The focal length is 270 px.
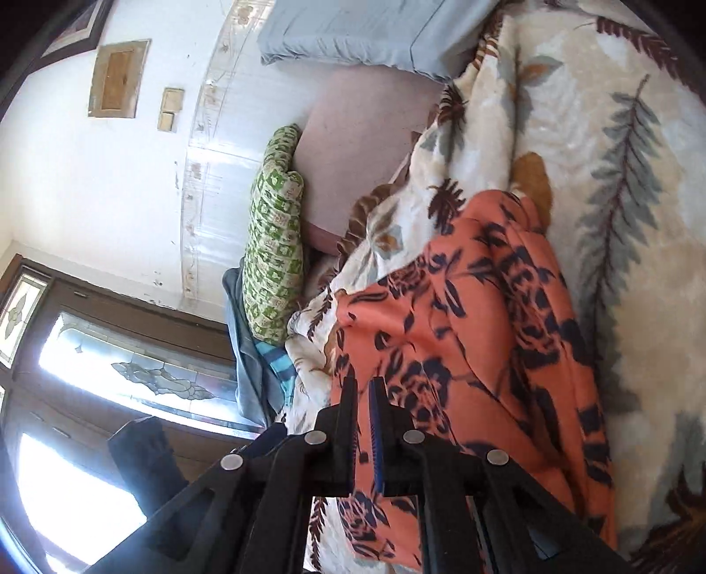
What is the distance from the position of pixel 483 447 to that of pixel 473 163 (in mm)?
277

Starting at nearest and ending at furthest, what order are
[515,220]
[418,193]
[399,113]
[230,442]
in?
1. [515,220]
2. [418,193]
3. [399,113]
4. [230,442]

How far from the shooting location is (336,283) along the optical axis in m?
0.542

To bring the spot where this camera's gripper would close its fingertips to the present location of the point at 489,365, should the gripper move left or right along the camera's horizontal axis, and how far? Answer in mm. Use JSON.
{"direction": "right", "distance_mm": 65}

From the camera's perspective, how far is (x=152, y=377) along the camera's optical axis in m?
1.027

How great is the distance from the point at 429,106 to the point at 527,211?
394 millimetres

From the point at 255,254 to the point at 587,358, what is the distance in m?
0.716

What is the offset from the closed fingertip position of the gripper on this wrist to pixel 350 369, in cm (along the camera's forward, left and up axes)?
(13.3, 0.8, -2.2)

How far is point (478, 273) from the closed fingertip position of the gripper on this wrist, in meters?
0.093

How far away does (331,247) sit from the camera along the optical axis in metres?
0.699

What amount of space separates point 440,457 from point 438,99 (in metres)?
0.555

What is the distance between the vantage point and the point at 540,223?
0.546ft

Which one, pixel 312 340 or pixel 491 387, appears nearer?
pixel 491 387

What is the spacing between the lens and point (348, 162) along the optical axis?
1.681ft

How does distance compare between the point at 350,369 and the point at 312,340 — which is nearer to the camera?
the point at 350,369

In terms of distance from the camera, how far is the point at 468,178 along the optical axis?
0.841 feet

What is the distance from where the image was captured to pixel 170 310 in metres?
1.243

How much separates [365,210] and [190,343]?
4.088 ft

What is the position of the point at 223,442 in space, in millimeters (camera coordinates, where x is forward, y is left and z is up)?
(1037, 619, -611)

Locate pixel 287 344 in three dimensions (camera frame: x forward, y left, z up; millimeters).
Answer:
(714, 189, -92)

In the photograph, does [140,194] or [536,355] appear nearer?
[536,355]

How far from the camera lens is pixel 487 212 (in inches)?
6.36

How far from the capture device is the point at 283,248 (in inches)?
24.77

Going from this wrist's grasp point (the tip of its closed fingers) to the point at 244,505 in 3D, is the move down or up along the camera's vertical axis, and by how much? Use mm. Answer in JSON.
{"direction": "down", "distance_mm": 18}

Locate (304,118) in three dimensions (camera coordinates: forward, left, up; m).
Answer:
(0.680, 0.166, 0.596)

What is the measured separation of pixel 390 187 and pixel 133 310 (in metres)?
1.518

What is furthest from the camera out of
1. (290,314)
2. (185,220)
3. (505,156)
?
(185,220)
